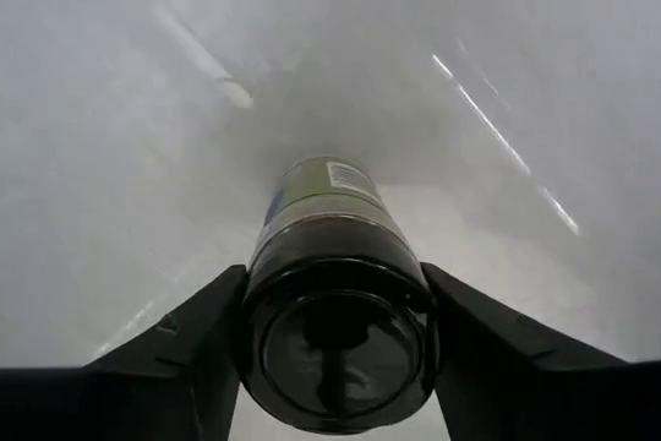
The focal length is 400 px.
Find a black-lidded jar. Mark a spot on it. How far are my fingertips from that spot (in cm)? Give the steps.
Where the fingertips would meet: pixel (340, 287), depth: about 10.9 cm
Black-lidded jar: pixel (336, 349), depth: about 8.4 cm
Forward = object depth - fingertip depth = 8.4 - 10.9 = -2.5 cm
Right of the fingertips: about -0.3 cm
Down from the fingertips: about 0.9 cm
Distance = sqrt(forward^2 + right^2 + down^2) = sqrt((-2.5)^2 + (-0.3)^2 + 0.9^2) = 2.7 cm
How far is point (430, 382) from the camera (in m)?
0.086
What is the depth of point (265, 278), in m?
0.084
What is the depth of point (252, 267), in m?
0.097
